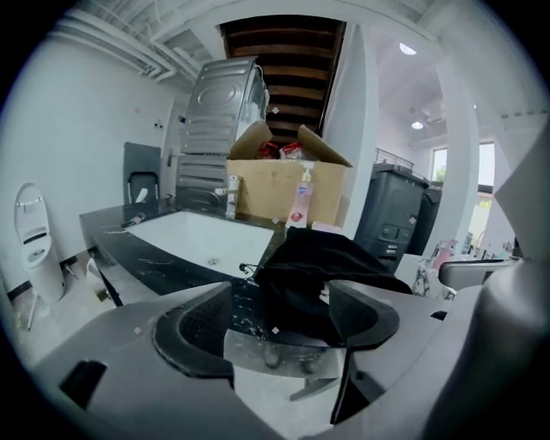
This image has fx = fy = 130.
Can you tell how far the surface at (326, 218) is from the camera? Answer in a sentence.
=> That's 56 centimeters.
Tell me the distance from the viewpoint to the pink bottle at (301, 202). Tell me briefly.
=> Maybe 48 centimeters.
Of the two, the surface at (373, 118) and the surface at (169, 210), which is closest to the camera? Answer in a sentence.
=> The surface at (169, 210) is the nearer one.
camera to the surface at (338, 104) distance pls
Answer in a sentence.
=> Its depth is about 121 centimeters.
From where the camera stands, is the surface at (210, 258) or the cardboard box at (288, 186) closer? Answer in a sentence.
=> The surface at (210, 258) is closer.
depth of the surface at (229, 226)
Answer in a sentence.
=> I'd say 49 centimeters.
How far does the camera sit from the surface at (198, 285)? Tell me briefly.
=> Looks like 16 centimeters.
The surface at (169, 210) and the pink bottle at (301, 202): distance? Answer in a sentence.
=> My estimate is 56 centimeters.
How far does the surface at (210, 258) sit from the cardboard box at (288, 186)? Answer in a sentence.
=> I get 40 centimeters.
